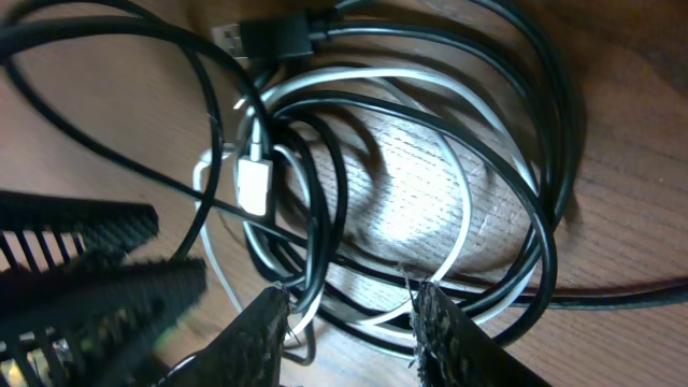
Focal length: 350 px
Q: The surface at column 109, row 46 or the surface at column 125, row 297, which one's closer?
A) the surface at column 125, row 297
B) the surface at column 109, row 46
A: A)
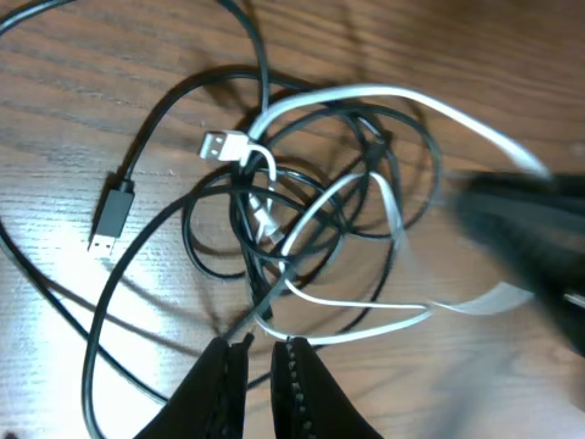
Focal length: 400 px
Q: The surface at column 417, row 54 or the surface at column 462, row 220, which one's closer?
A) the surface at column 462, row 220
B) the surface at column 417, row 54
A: A)
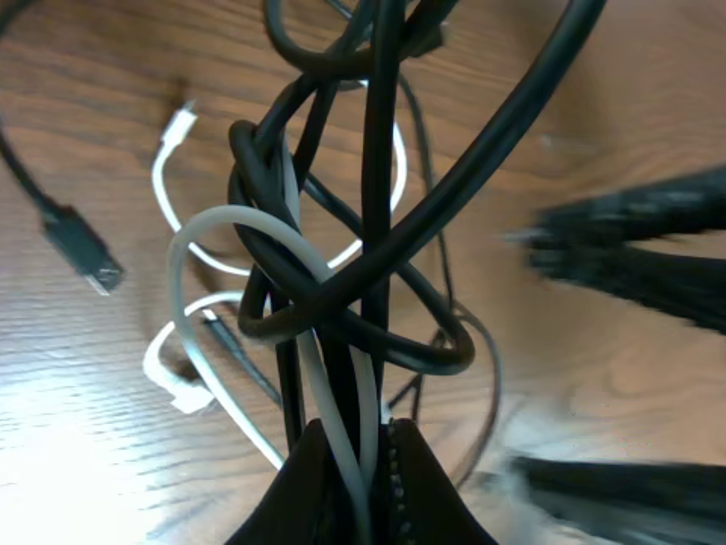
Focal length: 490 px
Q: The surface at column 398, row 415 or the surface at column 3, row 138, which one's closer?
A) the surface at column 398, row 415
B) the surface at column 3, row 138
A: B)
